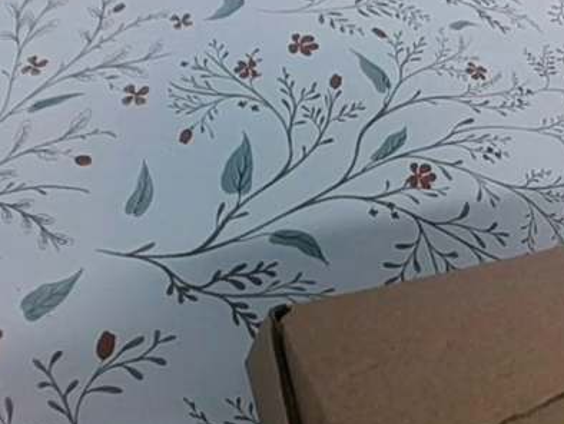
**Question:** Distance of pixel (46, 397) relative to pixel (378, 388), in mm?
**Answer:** 150

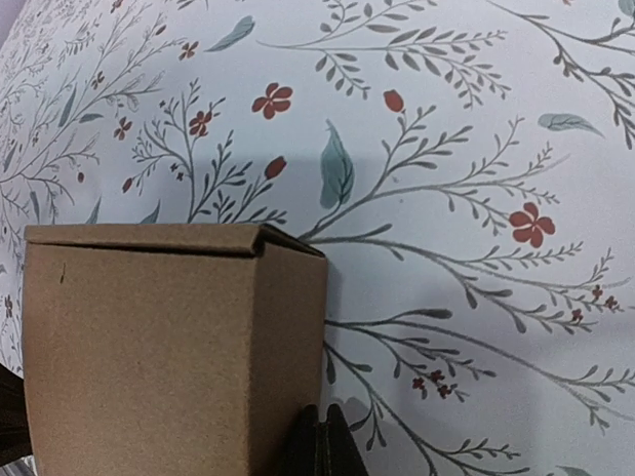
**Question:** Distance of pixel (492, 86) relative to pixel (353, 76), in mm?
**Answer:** 51

